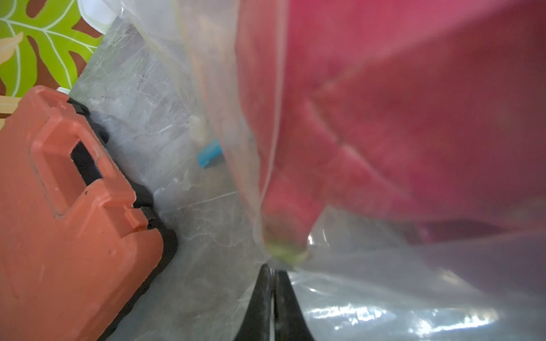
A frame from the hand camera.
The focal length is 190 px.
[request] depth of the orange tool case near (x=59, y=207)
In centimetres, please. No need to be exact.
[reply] 18 cm, roughly.
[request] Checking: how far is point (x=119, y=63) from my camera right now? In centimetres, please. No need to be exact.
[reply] Its depth is about 29 cm.
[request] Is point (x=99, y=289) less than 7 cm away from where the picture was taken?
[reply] No
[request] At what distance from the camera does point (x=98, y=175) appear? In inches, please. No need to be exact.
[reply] Maybe 9 in.
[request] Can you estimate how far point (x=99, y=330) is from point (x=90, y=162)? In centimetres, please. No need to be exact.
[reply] They're about 17 cm apart.
